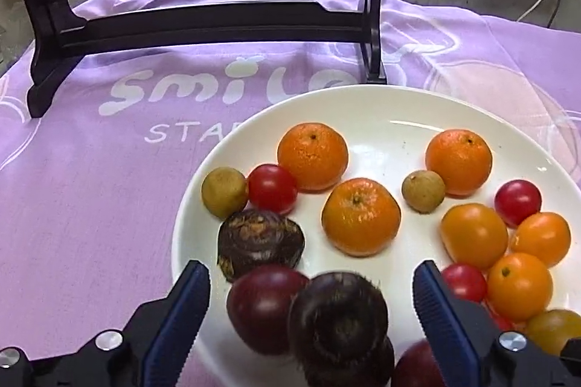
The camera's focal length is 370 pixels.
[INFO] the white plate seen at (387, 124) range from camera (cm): 27.0
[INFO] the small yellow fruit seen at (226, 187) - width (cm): 2.7
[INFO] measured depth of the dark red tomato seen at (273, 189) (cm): 21.0
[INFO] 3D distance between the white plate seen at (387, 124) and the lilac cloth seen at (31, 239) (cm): 27.3
